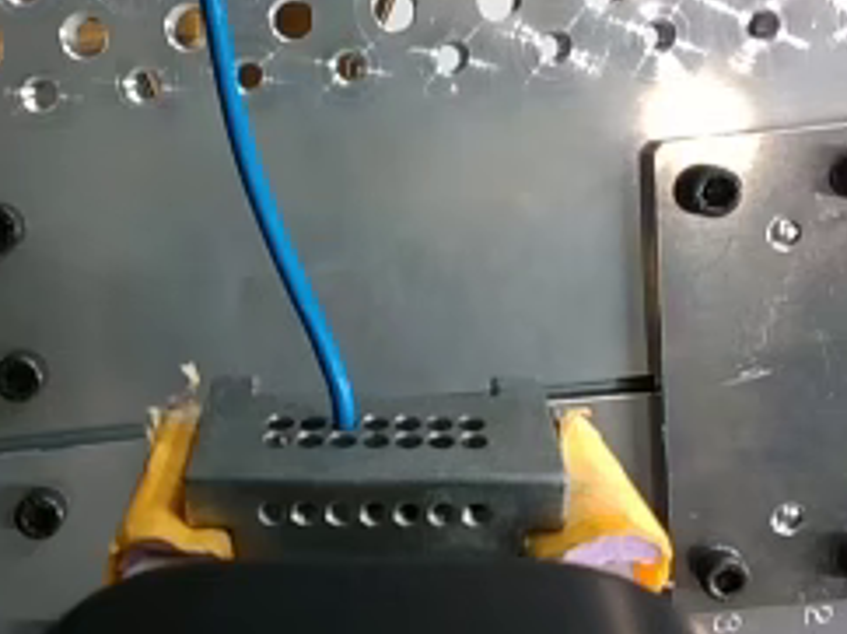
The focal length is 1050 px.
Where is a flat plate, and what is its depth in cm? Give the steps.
Location: (778, 359)
Edges: (775, 127), (775, 604)
Span in the image = 604 - 127 = 477 px
Real span ≈ 10.0 cm
Depth = focal length × real span / span in the image = 1050 × 10.0 / 477 = 22.0 cm
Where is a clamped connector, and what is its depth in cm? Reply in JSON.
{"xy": [372, 464], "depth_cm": 11.2}
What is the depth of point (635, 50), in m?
0.20
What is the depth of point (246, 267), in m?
0.21
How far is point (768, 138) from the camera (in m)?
0.21
